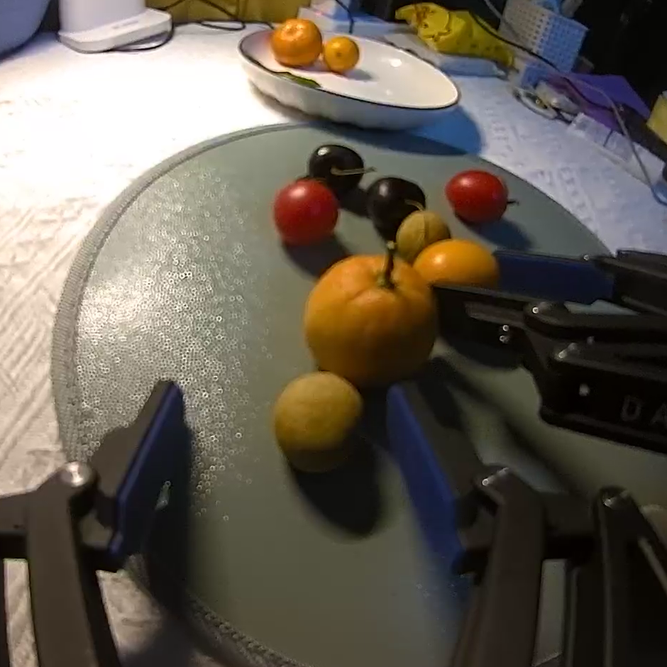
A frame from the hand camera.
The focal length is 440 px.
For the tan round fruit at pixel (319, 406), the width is 2.2 centimetres.
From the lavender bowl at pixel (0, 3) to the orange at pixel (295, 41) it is 26.2 centimetres.
